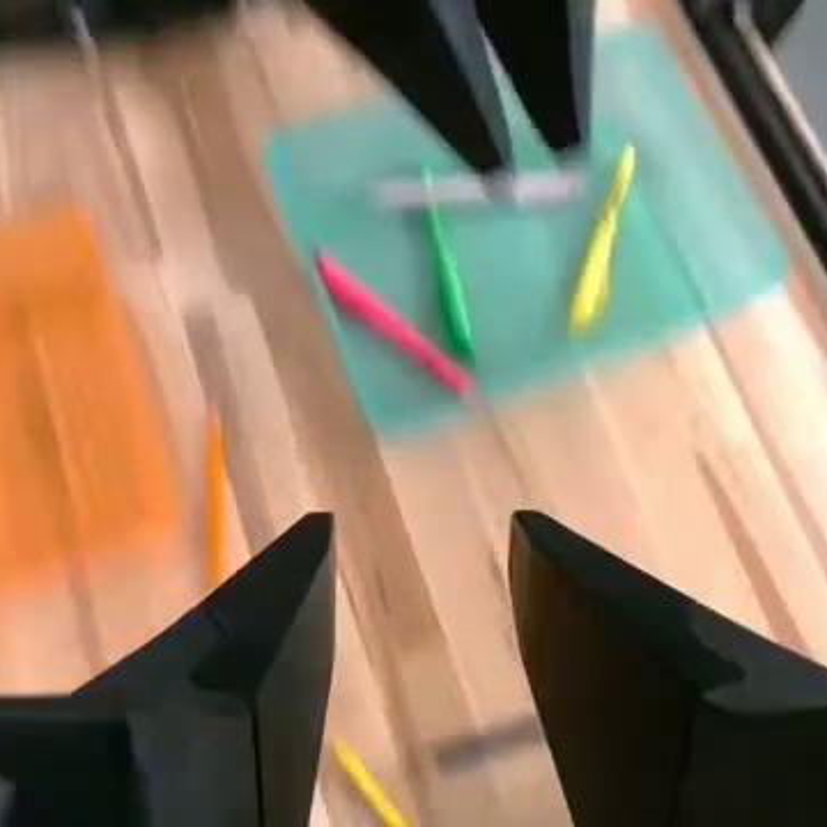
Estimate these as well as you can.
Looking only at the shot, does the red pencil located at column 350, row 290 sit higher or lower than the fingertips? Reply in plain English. In the shot, the red pencil located at column 350, row 290 appears higher than the fingertips.
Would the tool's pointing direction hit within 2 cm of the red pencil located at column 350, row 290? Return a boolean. False
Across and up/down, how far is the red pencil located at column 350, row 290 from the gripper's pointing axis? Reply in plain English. In gripper coordinates, pointing the fingers straight at the red pencil located at column 350, row 290 calls for a shift of 1.9 cm left and 3.5 cm down.
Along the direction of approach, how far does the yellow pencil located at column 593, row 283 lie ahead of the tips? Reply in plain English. Roughly 37.6 cm.
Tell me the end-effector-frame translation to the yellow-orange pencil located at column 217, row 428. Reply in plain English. Move the gripper 9.6 cm left, 10.5 cm down and 31.0 cm forward.
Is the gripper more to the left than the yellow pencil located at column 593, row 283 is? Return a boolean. True
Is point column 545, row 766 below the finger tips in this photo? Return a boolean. True.
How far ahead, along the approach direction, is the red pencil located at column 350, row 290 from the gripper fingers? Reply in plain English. Roughly 36.4 cm ahead of the tips.
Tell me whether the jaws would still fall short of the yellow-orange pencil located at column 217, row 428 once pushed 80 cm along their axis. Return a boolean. False
